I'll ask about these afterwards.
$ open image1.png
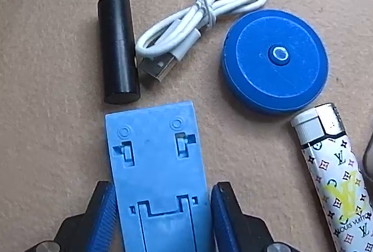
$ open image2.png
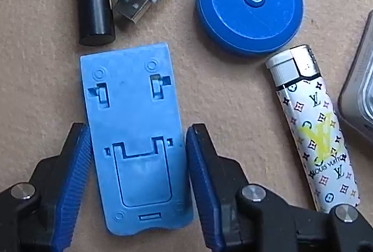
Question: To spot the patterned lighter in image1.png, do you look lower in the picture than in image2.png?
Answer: yes

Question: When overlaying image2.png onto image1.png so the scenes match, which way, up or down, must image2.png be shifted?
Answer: down

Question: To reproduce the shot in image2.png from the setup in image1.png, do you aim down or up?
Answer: down

